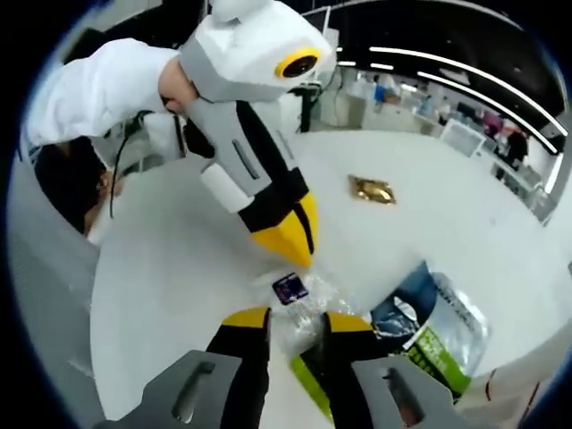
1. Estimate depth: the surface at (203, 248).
160 mm
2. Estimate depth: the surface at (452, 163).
430 mm
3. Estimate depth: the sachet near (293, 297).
130 mm
